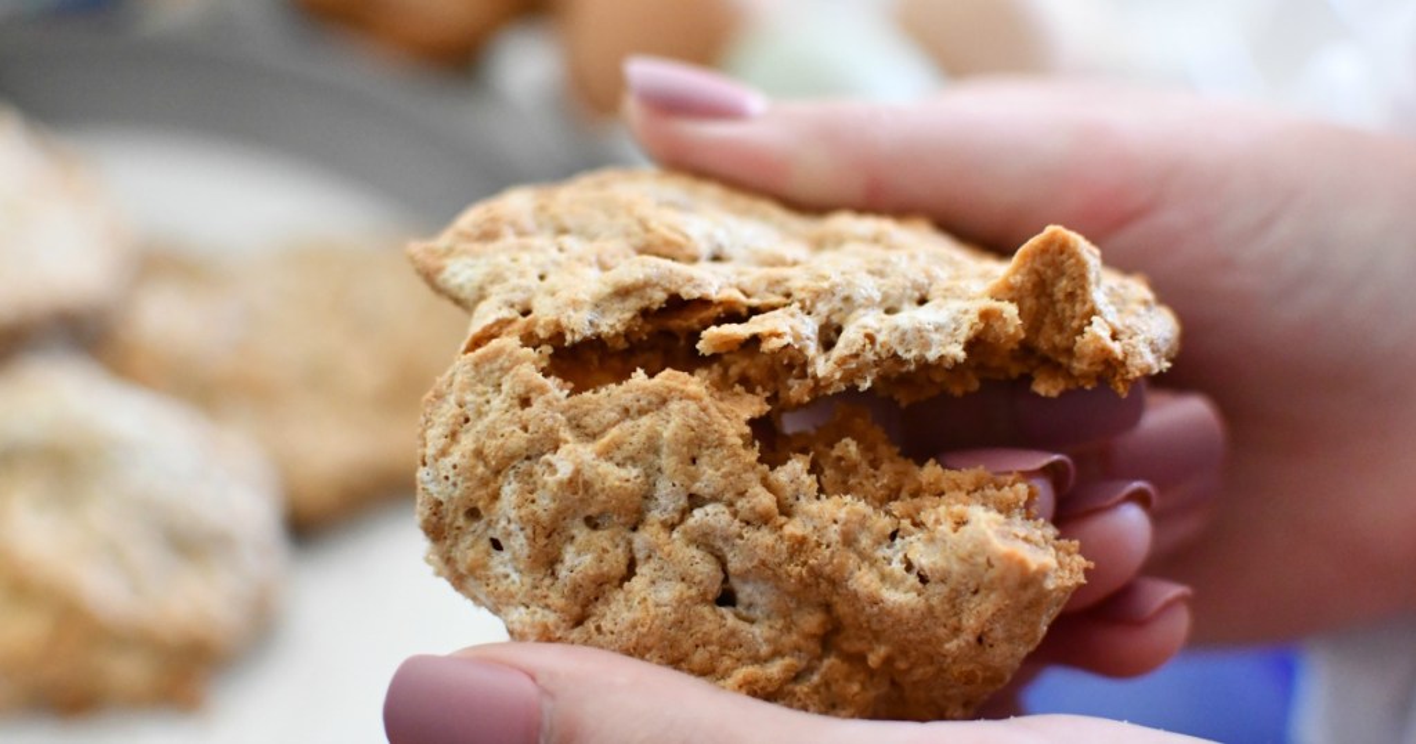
Estimate how far from the lens the blurred cookie in background at pixel (296, 358) is. A rough figure will do.
=> 281 mm
is point (1372, 198) further away than 90 mm from cam
Reply YES or NO.
=> YES
point (1407, 226) further from lens than point (606, 371)
Reply YES or NO.
=> YES
